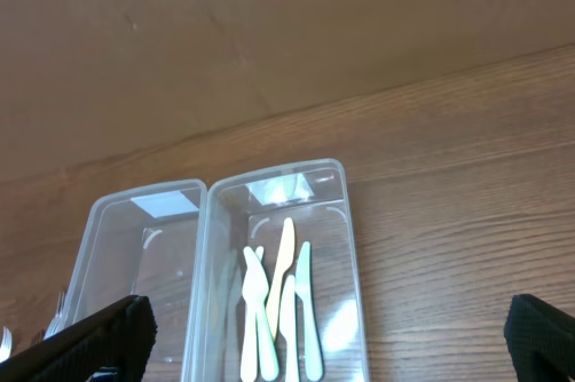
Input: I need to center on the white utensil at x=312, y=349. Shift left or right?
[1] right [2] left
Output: [2]
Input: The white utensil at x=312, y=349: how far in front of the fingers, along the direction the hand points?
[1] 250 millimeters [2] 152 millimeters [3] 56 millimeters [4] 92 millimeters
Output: [1]
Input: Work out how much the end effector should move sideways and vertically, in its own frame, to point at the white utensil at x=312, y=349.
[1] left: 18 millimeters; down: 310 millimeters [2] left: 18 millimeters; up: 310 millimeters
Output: [1]
